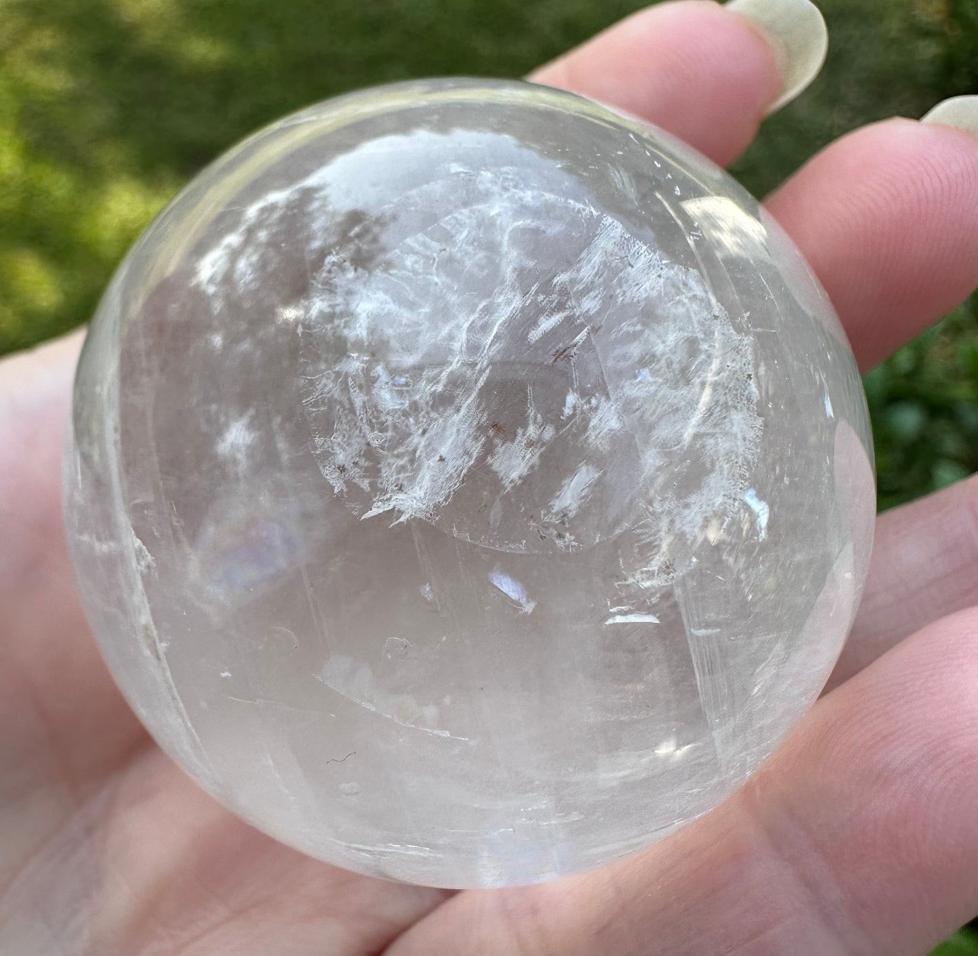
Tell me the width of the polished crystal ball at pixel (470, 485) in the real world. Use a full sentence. For the polished crystal ball at pixel (470, 485), the width is 5.6 centimeters.
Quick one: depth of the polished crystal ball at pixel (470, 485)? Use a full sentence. The depth at the polished crystal ball at pixel (470, 485) is 9.9 centimeters.
